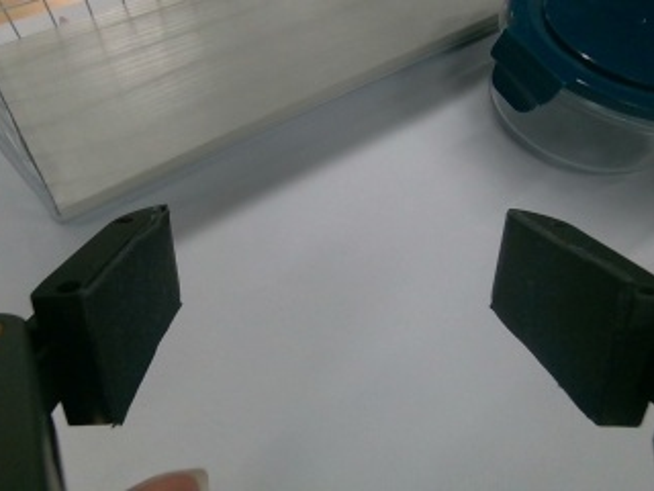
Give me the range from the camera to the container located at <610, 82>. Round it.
23 cm.
